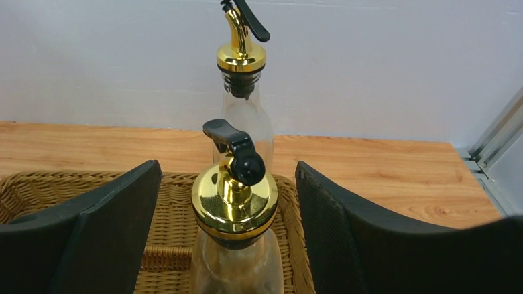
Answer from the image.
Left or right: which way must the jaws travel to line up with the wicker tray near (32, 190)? left
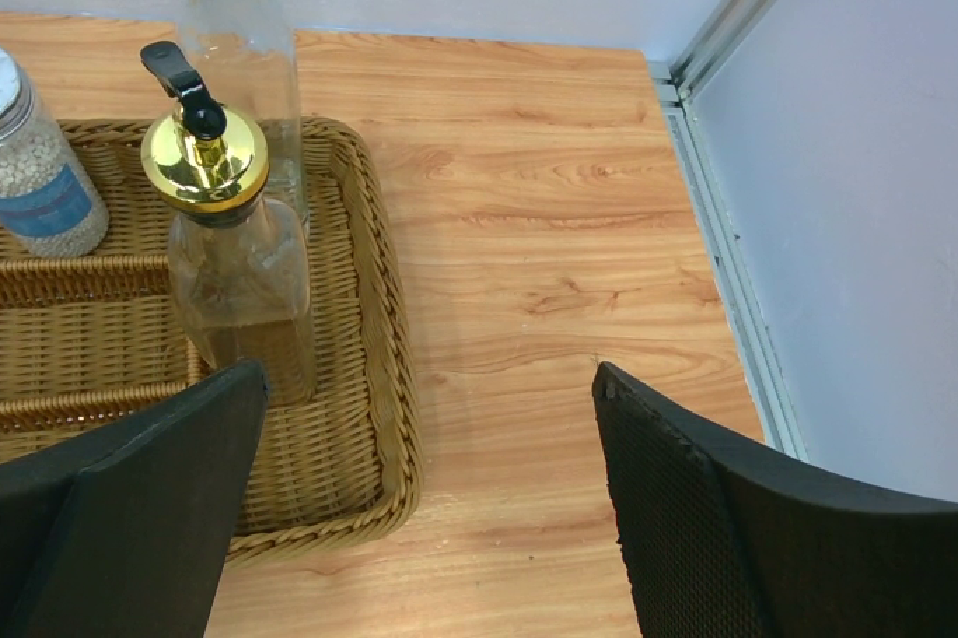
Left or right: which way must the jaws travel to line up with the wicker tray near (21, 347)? left
